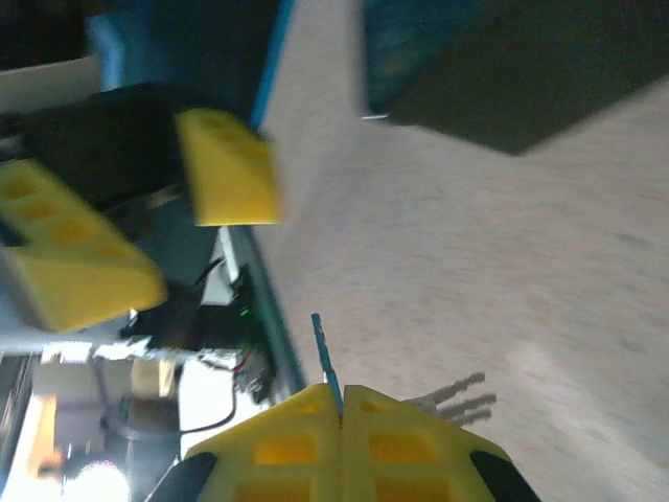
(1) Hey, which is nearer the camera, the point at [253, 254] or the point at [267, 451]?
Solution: point at [267, 451]
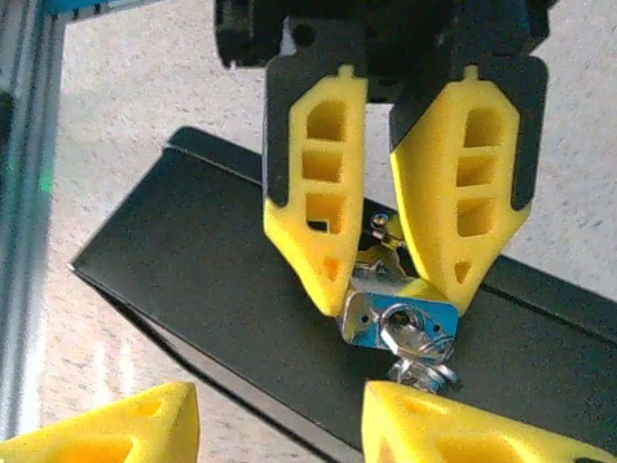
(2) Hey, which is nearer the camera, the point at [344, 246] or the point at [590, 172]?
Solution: point at [344, 246]
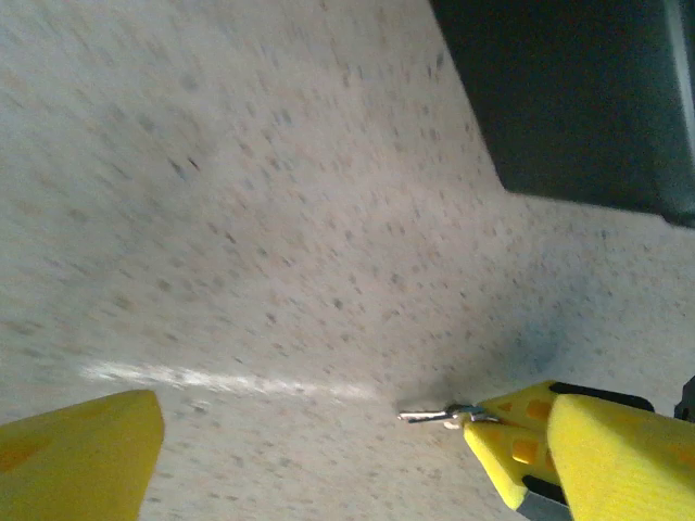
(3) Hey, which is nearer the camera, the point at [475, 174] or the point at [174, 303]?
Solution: point at [174, 303]
